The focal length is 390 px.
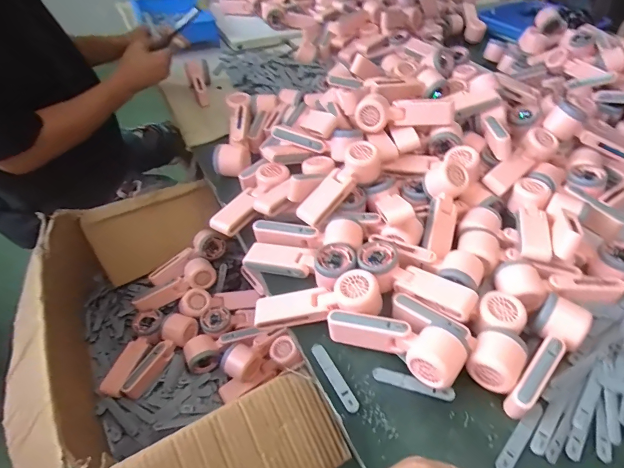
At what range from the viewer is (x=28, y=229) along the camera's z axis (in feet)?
3.10

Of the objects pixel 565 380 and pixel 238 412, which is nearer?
pixel 565 380

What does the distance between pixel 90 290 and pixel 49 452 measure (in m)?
0.37

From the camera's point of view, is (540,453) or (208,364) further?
(208,364)

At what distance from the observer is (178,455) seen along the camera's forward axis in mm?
490

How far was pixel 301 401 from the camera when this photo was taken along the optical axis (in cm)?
53.1

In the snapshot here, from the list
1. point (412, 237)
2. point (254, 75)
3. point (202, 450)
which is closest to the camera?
point (202, 450)

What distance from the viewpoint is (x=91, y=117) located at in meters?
0.77

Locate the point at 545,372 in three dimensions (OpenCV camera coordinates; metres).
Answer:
(0.263, 0.157, 0.412)

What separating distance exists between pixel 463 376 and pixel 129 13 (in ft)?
4.36

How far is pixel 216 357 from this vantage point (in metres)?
0.77

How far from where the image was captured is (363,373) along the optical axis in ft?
1.53

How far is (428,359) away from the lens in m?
0.42

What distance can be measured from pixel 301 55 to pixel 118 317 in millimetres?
759

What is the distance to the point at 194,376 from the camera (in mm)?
757

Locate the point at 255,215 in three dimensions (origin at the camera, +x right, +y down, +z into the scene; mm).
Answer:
(-90, -30, 649)

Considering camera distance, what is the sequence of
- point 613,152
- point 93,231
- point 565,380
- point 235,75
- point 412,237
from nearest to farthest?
point 565,380 < point 412,237 < point 613,152 < point 93,231 < point 235,75

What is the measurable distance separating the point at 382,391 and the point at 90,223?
673 millimetres

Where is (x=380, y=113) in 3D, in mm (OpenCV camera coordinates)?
(118, -205, 652)

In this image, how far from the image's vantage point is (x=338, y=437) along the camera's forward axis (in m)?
0.52

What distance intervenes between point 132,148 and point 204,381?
763mm

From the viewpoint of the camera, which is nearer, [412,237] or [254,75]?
[412,237]

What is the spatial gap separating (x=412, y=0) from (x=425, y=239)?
942 millimetres
